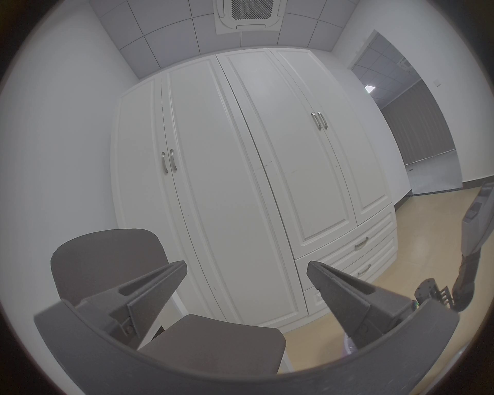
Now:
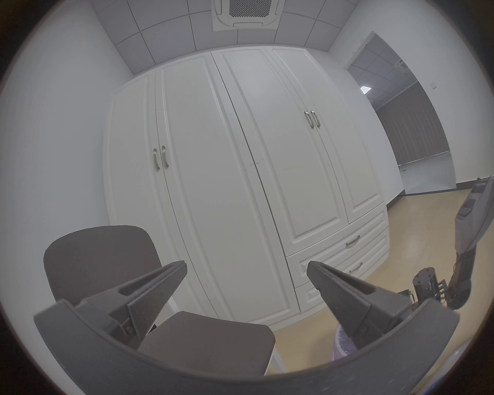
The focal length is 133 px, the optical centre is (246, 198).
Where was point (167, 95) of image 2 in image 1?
[173, 98]
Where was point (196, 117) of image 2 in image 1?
[204, 120]
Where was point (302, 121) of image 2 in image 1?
[310, 122]
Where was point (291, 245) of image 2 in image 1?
[300, 248]
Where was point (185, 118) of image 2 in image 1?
[193, 122]
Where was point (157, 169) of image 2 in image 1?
[166, 172]
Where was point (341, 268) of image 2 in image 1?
[348, 270]
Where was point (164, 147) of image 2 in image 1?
[172, 151]
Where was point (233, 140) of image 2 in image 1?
[241, 142]
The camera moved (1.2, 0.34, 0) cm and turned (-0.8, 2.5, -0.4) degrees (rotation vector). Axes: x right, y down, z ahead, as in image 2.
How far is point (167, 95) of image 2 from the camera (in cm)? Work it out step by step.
Same point in image 1: (173, 98)
Lens distortion: too large to triangulate
Estimated depth ≈ 55.6 cm
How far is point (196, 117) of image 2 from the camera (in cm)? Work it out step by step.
Same point in image 1: (204, 120)
Lens distortion: too large to triangulate
Estimated depth ≈ 56.3 cm
